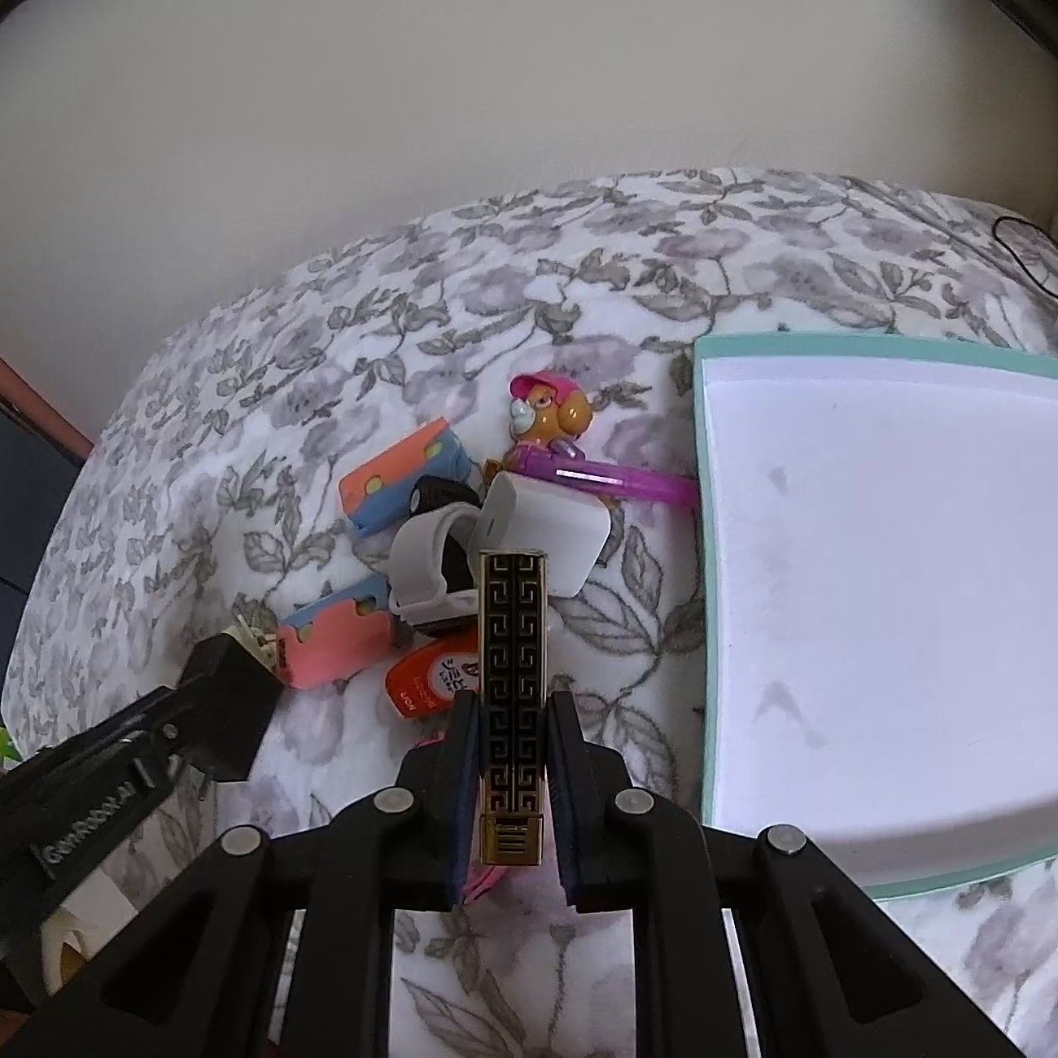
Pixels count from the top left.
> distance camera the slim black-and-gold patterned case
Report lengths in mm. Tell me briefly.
About 110 mm from the camera.
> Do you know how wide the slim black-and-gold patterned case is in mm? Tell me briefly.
Somewhere near 14 mm.
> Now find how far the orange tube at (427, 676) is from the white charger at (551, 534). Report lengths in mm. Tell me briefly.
About 73 mm apart.
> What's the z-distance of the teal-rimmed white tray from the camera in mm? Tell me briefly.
149 mm, roughly.
